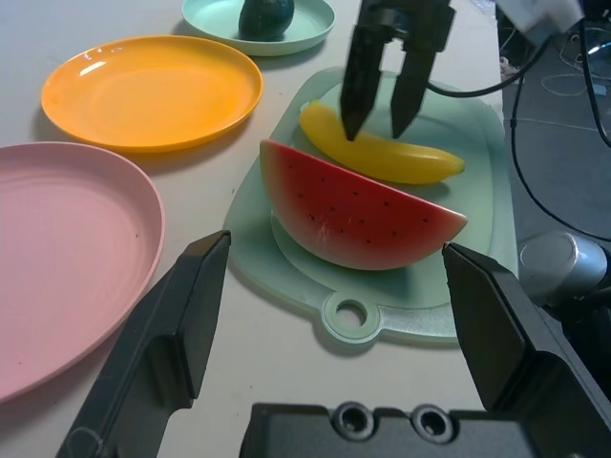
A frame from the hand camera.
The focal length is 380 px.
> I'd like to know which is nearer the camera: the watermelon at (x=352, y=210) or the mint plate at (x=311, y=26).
watermelon
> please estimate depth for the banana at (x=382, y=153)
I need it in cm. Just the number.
27.5
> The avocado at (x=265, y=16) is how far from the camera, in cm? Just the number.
41.7
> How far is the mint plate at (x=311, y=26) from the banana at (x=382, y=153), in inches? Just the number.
11.2
